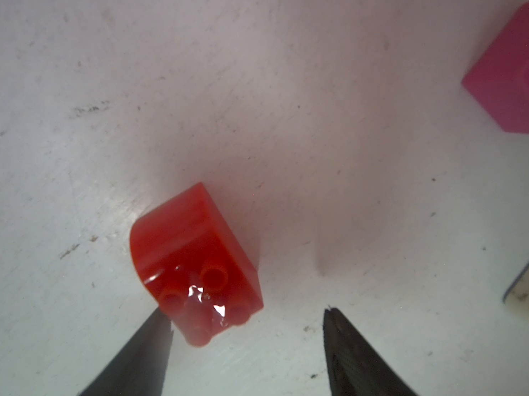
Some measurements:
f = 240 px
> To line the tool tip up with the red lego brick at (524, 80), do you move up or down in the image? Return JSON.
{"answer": "up"}
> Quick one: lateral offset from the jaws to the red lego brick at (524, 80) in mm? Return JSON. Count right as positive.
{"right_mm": 91}
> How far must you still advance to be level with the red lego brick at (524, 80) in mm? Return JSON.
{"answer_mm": 21}
